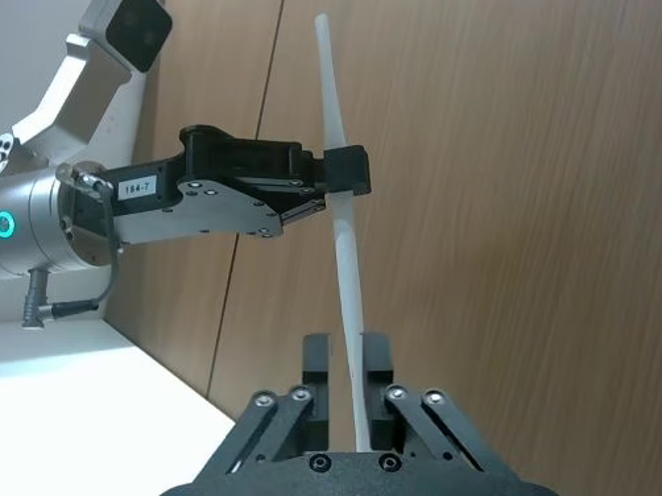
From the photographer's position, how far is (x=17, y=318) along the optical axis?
83.9 centimetres

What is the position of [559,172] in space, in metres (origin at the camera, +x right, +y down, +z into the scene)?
(0.196, -0.065, 0.447)

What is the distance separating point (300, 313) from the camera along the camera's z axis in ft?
2.128

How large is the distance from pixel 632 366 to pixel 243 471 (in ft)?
1.307

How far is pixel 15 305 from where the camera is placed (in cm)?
83.2

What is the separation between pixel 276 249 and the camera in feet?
2.224

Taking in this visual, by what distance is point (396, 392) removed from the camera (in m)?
0.141

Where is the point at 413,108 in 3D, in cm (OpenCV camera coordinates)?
(8.7, -14.7, 54.4)

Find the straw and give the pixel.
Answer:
(332, 83)

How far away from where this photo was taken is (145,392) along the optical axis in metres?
0.717

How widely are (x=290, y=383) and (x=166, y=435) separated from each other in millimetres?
163

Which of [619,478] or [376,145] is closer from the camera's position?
[619,478]

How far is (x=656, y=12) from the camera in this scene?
400 mm

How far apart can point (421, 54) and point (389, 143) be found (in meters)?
0.097

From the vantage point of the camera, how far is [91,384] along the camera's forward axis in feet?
2.302

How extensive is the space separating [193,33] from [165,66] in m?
0.088

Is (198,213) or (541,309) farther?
(541,309)
